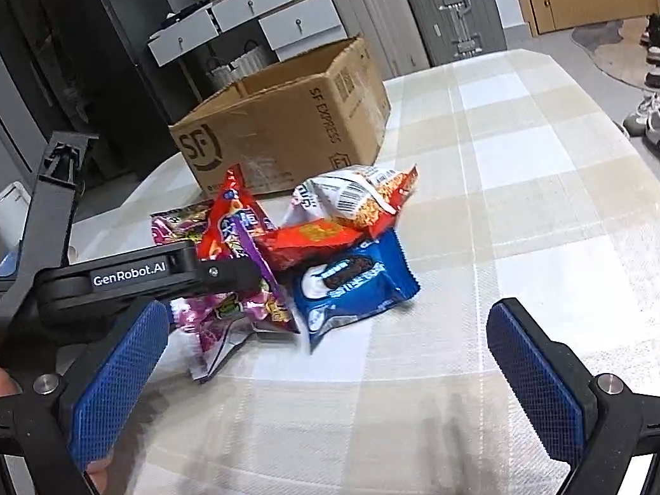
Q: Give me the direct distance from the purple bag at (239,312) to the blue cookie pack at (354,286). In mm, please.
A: about 81 mm
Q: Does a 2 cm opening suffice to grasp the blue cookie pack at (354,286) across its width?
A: no
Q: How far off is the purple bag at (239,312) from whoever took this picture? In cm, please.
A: about 25.3 cm
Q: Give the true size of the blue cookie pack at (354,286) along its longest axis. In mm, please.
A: about 78 mm
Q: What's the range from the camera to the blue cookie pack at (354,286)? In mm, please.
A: about 239 mm
